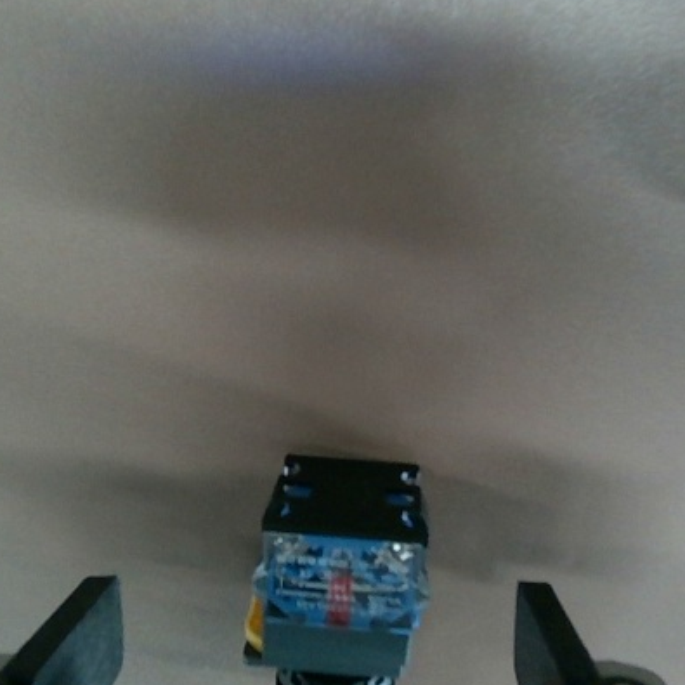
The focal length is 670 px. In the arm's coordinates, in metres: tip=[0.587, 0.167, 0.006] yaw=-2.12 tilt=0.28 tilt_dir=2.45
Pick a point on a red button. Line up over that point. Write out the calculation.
Red button: pixel (333, 613)
Where the gripper would land: (324, 595)
Error right in the picture ≈ 0.004 m
Error up in the picture ≈ 0.012 m (measured parallel to the ground, though from here the point appears below the landing spot)
Picture right, in the arm's axes = (cos(yaw), sin(yaw)) = (cos(-2.12), sin(-2.12)) = (-0.522, -0.853)
Picture up, in the arm's axes = (-sin(yaw), cos(yaw)) = (0.853, -0.522)
Move = error right × picture right + error up × picture up = 0.004 × (-0.522, -0.853) + 0.012 × (0.853, -0.522) = (0.008, -0.010) m
Goal = tip + move = (0.587, 0.167) + (0.008, -0.010) = (0.595, 0.157) m
Length of the move = √(0.008² + (-0.010)²) = 0.013 m
Already lined up (within 0.02 m)? 0.013 < 0.02, so yes
